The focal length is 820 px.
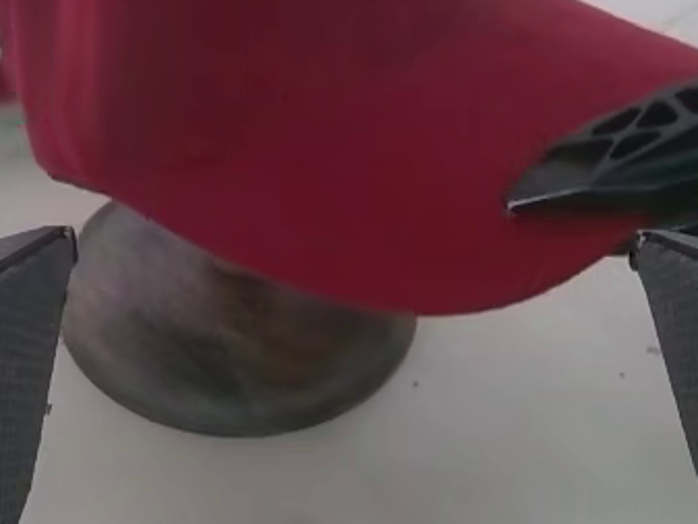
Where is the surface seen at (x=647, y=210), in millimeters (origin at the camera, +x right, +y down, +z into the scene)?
(62, -11, 177)

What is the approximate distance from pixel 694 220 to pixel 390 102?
0.272ft

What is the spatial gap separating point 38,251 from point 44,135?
151 millimetres

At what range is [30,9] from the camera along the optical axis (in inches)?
8.71

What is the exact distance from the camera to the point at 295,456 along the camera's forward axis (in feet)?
0.99

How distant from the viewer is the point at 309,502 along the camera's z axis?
28.9 cm

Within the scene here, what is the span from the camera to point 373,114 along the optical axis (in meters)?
0.22

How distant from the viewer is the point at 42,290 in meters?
0.09

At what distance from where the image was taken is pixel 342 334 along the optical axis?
0.33 meters

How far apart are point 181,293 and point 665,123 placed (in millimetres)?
210

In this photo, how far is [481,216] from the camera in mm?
194

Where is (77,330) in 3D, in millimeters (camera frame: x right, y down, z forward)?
(-109, 28, 326)

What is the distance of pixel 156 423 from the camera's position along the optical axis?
0.30 meters

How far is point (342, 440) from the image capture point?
309 mm

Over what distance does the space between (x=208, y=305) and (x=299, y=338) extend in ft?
0.13

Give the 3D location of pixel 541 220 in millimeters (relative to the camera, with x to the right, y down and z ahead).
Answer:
(43, -10, 188)
